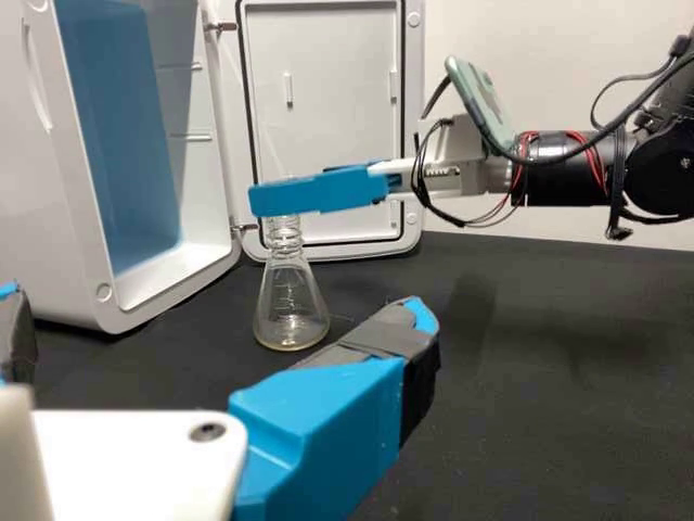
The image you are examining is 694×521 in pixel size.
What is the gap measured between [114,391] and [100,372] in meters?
0.040

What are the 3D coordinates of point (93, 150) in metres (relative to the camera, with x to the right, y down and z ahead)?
(-0.360, -0.161, 0.705)

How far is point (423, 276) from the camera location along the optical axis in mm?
646

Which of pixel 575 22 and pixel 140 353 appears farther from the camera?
pixel 575 22

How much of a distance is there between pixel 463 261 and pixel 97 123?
0.557m

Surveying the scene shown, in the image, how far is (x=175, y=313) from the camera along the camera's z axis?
0.565 meters

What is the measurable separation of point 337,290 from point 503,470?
326 millimetres

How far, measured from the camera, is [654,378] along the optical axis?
16.43 inches

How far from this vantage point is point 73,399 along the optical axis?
1.361ft

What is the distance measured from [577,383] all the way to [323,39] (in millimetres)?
490

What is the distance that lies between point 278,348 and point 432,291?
22.2 cm

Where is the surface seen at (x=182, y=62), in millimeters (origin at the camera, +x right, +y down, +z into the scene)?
(-204, -252, 619)

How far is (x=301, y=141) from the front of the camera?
661 millimetres

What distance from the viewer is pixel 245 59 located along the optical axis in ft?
2.029

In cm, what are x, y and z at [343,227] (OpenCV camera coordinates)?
(-0.2, -5.1, 70.4)

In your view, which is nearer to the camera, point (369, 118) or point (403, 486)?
point (403, 486)

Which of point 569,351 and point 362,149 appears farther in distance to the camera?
point 362,149

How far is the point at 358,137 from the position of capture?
2.187ft

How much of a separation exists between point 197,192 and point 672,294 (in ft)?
2.004

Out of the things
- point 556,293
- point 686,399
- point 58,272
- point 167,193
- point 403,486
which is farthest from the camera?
point 167,193

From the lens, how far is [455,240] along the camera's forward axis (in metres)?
0.781

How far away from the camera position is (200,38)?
602mm

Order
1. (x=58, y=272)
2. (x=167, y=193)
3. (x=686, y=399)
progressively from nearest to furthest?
(x=686, y=399), (x=58, y=272), (x=167, y=193)
